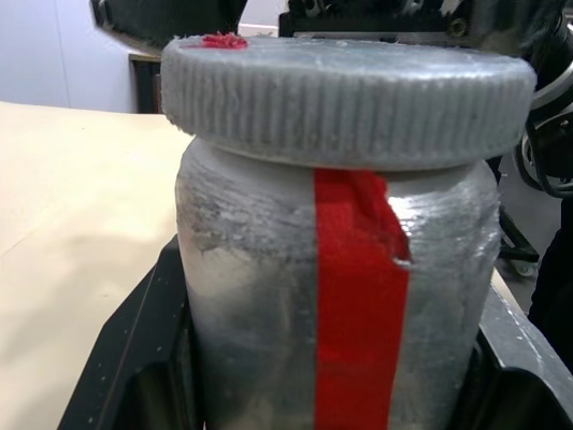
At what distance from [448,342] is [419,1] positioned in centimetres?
9.4

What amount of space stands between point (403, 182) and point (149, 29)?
0.069 m

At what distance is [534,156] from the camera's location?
0.960 ft

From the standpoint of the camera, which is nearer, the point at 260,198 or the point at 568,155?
the point at 260,198

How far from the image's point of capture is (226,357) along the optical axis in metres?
0.060

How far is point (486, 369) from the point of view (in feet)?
0.199

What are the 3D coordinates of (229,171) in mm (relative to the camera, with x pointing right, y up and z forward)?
(-8, 6, 57)

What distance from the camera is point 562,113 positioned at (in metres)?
0.272

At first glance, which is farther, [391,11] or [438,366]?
[391,11]

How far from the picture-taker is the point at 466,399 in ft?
0.207

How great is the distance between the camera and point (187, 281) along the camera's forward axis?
0.208 ft

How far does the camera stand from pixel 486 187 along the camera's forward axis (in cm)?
6.1

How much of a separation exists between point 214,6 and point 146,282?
0.265 feet

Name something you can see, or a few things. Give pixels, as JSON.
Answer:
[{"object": "red strip", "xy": [358, 315]}]

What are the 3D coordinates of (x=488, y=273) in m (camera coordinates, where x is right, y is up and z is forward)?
(0.029, -0.008, 0.061)

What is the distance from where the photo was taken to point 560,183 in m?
0.311

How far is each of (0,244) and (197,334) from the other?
1.162ft

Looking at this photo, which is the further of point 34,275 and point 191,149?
point 34,275
